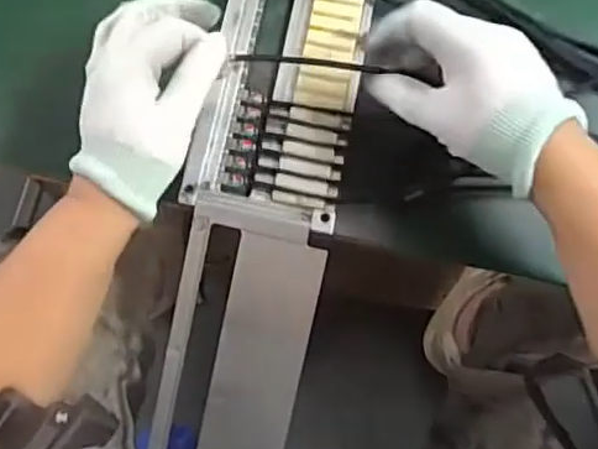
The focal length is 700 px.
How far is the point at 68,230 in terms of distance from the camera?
385 mm

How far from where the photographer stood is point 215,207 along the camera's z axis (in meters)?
0.438

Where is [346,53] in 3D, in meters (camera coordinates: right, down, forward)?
(0.031, -0.117, 0.478)

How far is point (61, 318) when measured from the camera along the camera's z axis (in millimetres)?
385

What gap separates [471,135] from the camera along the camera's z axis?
1.284 feet

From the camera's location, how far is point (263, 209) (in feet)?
1.456

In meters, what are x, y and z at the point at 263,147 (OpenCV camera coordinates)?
(-0.025, -0.051, 0.458)

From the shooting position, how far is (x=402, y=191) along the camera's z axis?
0.449 metres

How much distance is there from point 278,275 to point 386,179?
9.2 centimetres

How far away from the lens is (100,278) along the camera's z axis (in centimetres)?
39.6

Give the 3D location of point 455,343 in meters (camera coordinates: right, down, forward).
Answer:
(0.170, 0.130, 0.798)

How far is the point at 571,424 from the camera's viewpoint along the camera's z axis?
15.29 inches

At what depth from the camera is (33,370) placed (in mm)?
374

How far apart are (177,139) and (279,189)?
0.087 meters
